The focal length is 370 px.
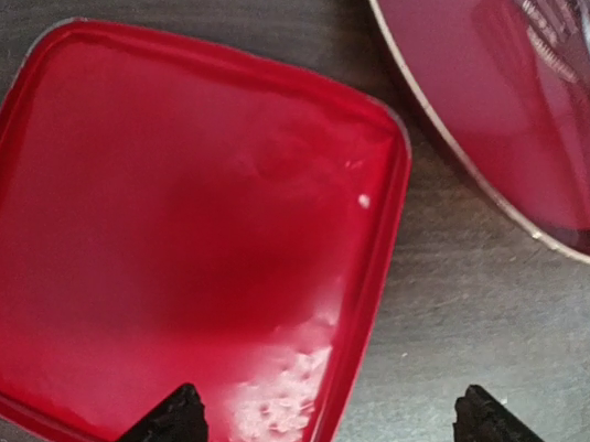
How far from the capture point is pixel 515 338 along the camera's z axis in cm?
16.4

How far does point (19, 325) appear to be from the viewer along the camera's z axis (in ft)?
0.445

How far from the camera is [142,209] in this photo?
14.6 cm

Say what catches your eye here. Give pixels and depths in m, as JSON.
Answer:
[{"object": "red lid", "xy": [174, 239], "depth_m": 0.147}]

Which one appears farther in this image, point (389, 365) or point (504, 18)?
point (504, 18)

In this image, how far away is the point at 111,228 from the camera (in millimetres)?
144

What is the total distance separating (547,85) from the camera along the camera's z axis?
177 mm

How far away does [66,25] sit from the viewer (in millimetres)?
143

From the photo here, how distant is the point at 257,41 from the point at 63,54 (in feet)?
0.317

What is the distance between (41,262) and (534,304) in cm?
24.4

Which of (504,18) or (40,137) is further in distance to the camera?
(504,18)

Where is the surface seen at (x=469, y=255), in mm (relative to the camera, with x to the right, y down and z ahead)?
(83, 17, 163)

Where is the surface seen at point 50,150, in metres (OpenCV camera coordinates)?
(-0.112, -0.031, 0.143)

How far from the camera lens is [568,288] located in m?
0.171

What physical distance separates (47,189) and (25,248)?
2.9 centimetres

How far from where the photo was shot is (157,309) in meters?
0.144
